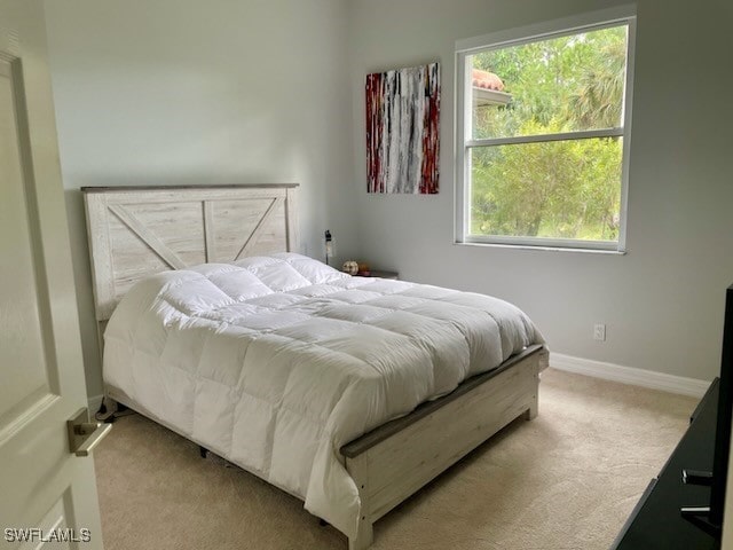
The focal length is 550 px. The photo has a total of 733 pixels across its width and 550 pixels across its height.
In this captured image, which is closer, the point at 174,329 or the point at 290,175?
the point at 174,329

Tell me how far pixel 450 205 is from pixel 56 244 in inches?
147

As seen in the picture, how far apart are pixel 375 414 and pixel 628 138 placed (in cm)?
265

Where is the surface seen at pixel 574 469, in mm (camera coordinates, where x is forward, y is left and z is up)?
(2648, -1006, -940)

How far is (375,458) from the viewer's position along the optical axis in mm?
2094

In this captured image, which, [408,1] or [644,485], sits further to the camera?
[408,1]

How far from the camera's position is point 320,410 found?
6.93ft

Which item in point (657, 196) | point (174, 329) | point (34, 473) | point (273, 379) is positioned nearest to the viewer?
point (34, 473)

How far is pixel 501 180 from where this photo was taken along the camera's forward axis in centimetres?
427

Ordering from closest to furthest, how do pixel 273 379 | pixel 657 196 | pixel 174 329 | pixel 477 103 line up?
pixel 273 379
pixel 174 329
pixel 657 196
pixel 477 103

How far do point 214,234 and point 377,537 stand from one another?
2.45 m

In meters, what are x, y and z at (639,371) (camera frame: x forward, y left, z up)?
(3.69, -1.84, -0.65)

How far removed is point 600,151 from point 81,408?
11.8 feet

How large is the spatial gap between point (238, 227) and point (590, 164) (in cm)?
255

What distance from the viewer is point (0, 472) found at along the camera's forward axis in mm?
809

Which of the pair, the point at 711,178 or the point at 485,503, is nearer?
the point at 485,503

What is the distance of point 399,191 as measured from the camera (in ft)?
15.6

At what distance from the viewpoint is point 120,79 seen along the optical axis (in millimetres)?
3420

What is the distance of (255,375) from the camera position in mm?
2377

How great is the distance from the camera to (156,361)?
9.51 ft

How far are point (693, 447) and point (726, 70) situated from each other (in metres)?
2.57

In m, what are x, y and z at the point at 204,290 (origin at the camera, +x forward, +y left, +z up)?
(3.19, 0.95, -0.09)

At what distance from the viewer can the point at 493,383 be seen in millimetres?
2768
